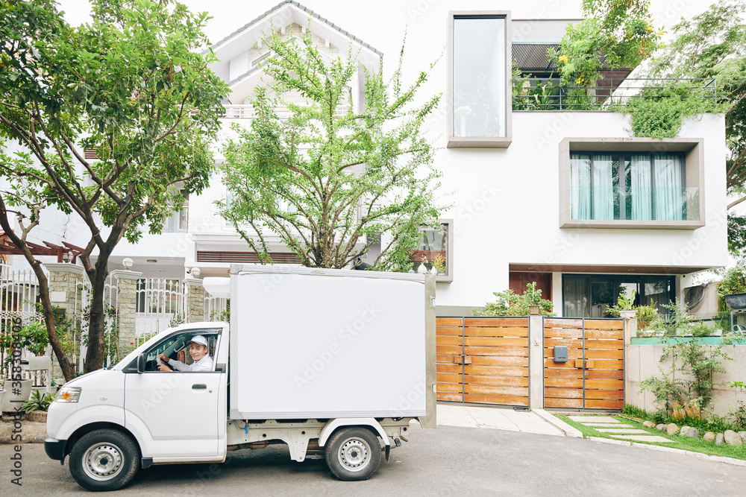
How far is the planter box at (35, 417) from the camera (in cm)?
979.7
